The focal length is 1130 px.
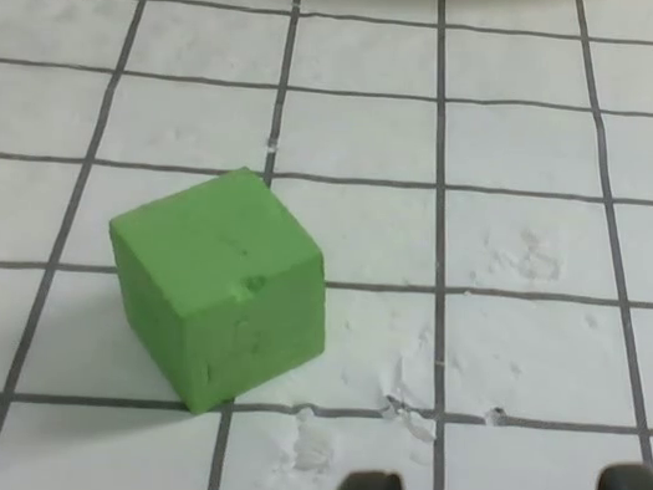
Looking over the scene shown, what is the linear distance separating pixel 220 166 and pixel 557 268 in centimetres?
9.7

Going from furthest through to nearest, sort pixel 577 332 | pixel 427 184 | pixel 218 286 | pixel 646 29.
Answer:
pixel 646 29 > pixel 427 184 > pixel 577 332 > pixel 218 286

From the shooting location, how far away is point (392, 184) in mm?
314

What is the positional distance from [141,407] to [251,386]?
0.025 metres

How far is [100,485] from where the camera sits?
0.799ft

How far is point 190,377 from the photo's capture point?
0.245m

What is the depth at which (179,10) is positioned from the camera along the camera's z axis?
37.0 centimetres

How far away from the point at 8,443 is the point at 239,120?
121 mm

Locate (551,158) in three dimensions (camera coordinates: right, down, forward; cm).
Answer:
(6.5, -2.5, 32.4)

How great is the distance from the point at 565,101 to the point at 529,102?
0.011 m

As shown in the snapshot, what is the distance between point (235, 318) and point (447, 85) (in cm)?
13.8

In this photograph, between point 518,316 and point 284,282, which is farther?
point 518,316

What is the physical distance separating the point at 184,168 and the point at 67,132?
1.40 inches

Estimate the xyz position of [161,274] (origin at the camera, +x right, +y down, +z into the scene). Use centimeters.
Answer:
(-3.4, 0.6, 23.8)

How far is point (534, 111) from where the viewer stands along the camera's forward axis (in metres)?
0.339

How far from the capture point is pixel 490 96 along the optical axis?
34.4 centimetres

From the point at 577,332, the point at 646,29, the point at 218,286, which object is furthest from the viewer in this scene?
the point at 646,29

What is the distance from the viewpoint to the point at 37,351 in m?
0.269

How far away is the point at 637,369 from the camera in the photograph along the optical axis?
267 mm

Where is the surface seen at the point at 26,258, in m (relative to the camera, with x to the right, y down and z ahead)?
(-0.074, 0.003, 0.290)

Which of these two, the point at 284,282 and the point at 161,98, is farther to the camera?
the point at 161,98

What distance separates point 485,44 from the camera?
364mm

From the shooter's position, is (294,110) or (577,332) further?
(294,110)
